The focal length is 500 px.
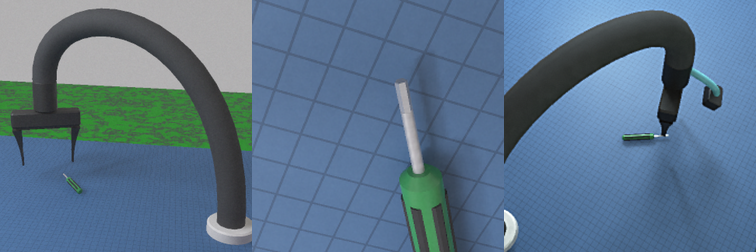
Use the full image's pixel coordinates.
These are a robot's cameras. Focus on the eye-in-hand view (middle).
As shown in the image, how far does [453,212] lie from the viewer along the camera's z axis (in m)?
0.18

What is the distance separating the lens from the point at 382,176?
17.0cm

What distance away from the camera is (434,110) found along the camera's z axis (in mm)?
159

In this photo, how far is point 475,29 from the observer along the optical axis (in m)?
0.15
